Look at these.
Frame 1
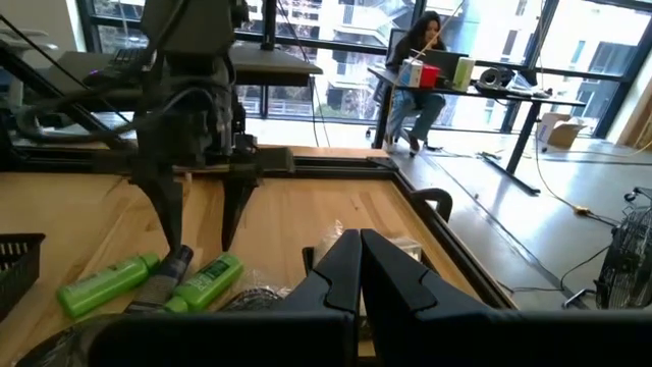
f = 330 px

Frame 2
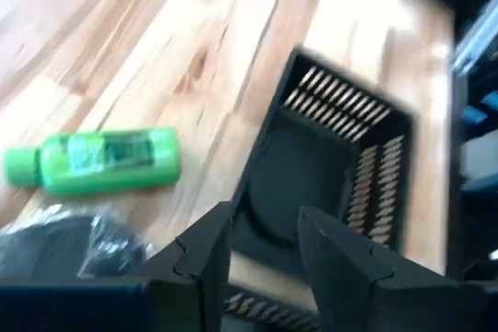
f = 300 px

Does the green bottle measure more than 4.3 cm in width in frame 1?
No
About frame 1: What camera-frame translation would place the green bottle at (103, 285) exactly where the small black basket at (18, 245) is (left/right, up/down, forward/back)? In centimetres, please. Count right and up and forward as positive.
(-9.7, +4.3, +0.6)
